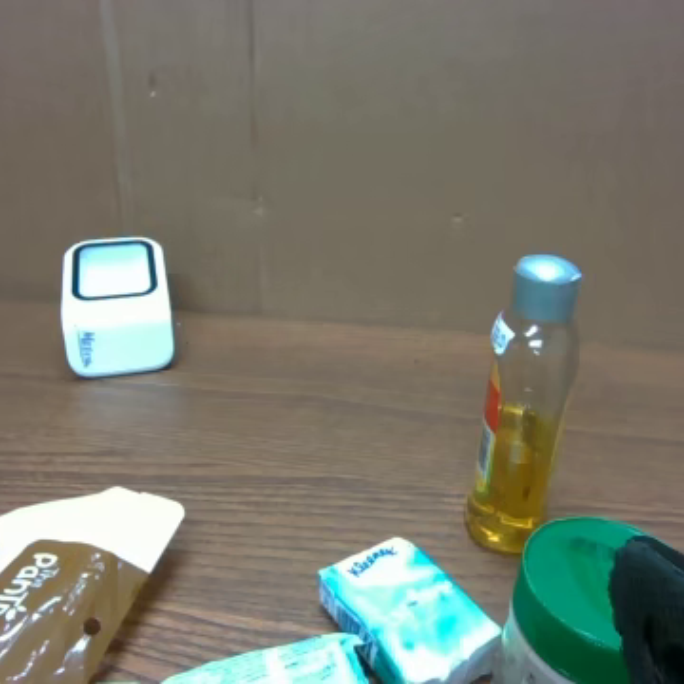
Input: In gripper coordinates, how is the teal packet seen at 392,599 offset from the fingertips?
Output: It's 0.033m to the right, 0.155m down and 0.136m forward in the gripper's frame.
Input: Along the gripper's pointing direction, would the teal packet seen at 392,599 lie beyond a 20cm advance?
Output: no
